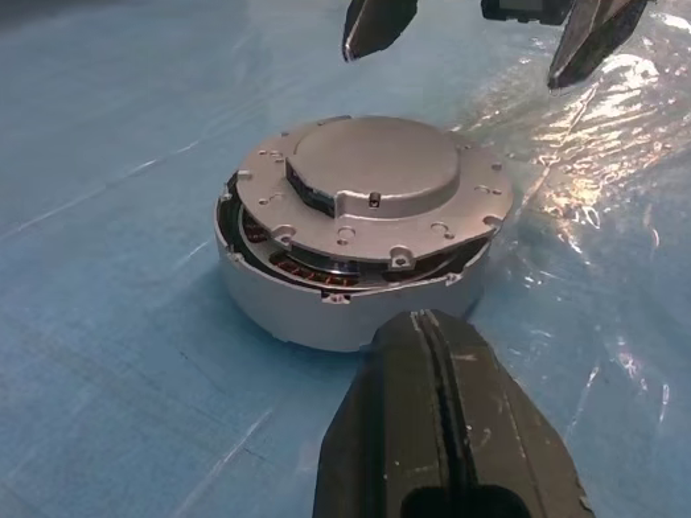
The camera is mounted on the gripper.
> depth from camera for the pale grey motor housing seen at (333, 307)
144 millimetres.
> Camera-wise, point (572, 490) or point (338, 107), which is closer?
Point (572, 490).
> How far would I have to move to get from the pale grey motor housing seen at (333, 307) to point (572, 490) in a straight line?
91 millimetres.
> how much behind point (66, 475) is point (247, 354)
31 millimetres.
